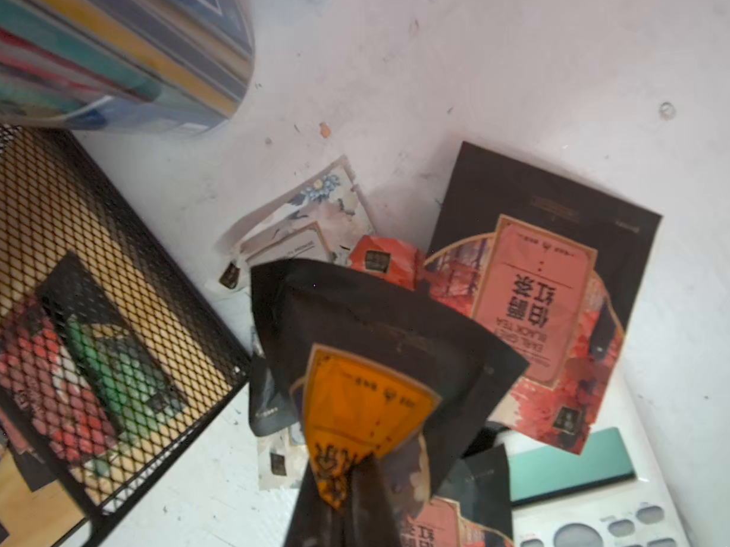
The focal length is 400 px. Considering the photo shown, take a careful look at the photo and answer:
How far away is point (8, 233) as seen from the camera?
0.188 meters

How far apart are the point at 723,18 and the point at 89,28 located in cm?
19.5

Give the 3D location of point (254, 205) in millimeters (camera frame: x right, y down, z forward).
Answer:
(-51, -29, 180)

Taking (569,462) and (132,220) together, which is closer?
(569,462)

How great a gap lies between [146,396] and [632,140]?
0.232 m

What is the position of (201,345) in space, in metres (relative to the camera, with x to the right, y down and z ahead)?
(-0.077, 0.031, 0.189)

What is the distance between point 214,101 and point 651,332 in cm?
19.2

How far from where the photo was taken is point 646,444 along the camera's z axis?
0.530ft

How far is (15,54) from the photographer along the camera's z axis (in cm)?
8.3

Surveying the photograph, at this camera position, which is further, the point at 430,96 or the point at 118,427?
the point at 118,427

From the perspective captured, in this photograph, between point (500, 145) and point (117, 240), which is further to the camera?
point (117, 240)

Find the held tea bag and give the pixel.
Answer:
(373, 387)

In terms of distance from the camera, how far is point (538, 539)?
18.0cm

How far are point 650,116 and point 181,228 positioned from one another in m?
0.199

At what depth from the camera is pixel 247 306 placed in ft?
0.629

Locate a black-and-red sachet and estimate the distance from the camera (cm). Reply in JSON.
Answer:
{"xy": [535, 301], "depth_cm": 14.1}

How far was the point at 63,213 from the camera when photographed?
0.183m

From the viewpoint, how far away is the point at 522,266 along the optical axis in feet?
0.465

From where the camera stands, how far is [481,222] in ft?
0.469
